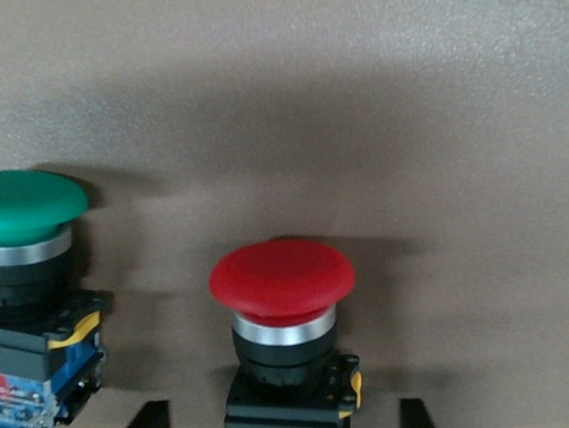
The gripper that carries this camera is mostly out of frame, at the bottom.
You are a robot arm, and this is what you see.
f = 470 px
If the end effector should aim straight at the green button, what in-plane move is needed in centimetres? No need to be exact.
Left 7 cm and up 7 cm

